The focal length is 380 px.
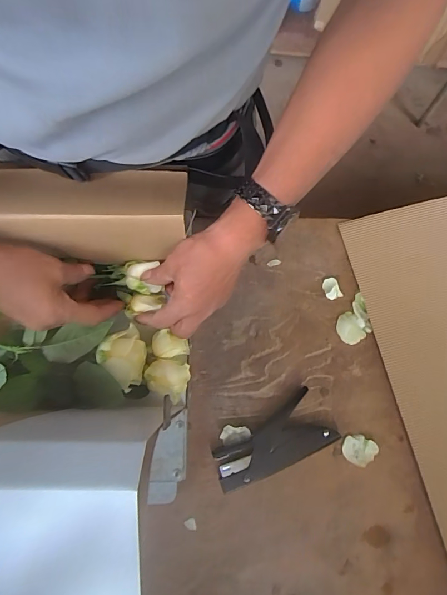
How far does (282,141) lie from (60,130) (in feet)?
0.591

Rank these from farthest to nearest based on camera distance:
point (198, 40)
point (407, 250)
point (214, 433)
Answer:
point (407, 250), point (214, 433), point (198, 40)

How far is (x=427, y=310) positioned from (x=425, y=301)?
0.041 feet

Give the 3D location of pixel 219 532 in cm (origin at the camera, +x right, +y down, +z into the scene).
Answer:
(-0.4, 27.9, 45.2)

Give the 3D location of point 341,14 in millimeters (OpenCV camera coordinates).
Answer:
(92, -222, 298)

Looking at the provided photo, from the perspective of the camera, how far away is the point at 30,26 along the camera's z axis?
8.77 inches

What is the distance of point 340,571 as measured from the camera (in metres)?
0.440

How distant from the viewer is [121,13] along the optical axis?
0.206 m

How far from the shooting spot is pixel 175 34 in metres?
0.217

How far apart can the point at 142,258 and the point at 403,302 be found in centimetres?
34.6

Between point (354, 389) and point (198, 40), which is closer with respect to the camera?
point (198, 40)

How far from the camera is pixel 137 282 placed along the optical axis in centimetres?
44.5

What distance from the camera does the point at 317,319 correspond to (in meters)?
0.509

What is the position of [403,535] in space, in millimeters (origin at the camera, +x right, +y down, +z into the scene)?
(216, 286, 450)

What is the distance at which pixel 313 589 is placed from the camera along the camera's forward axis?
434mm

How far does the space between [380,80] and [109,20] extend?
194 millimetres

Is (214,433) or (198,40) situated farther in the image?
(214,433)

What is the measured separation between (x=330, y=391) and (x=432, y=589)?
247mm

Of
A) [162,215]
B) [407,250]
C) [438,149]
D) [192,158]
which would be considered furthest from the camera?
[438,149]

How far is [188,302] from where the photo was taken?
0.384m

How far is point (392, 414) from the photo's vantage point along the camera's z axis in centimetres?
48.6

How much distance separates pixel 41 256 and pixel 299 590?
463 mm

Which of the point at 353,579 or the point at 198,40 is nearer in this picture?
the point at 198,40
